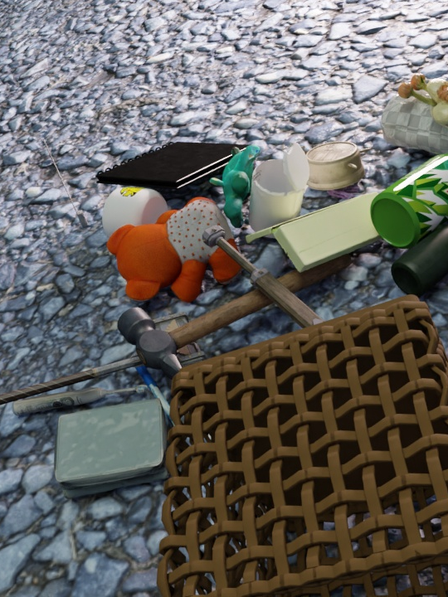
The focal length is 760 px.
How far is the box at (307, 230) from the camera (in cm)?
104.1
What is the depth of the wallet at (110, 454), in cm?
88.8
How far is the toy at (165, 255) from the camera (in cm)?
109.8
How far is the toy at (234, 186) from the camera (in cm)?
115.4
